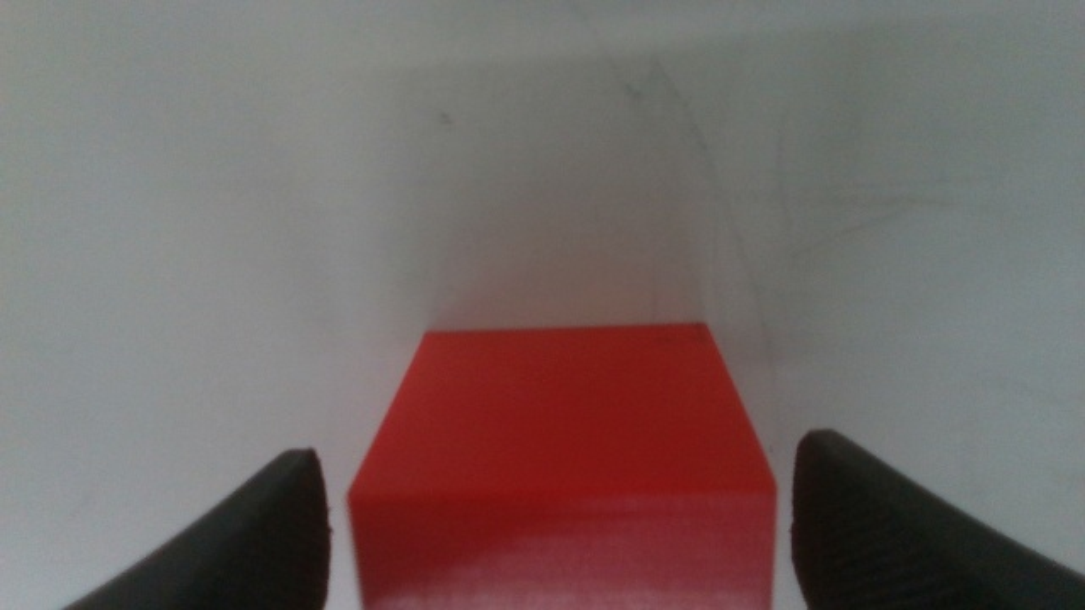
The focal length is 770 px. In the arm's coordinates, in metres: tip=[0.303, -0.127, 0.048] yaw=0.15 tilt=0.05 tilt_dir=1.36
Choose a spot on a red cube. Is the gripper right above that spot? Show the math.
Red cube: at (568, 449)
Where the gripper would land: (567, 505)
Error right in the picture: about 0.000 m
Error up in the picture: about 0.014 m
Picture right, in the arm's axes = (cos(yaw), sin(yaw)) = (cos(0.15), sin(0.15)) = (0.989, 0.149)
Picture up, in the arm's axes = (-sin(yaw), cos(yaw)) = (-0.149, 0.989)
Move = error right * picture right + error up * picture up = 0.000 * (0.989, 0.149) + 0.014 * (-0.149, 0.989) = (-0.002, 0.014) m
Target = tip + move = (0.303, -0.127) + (-0.002, 0.014) = (0.301, -0.113) m
Length of the move = sqrt((-0.002)^2 + 0.014^2) = 0.014 m
Lined up (within 0.02 m)? 0.014 < 0.02, so yes
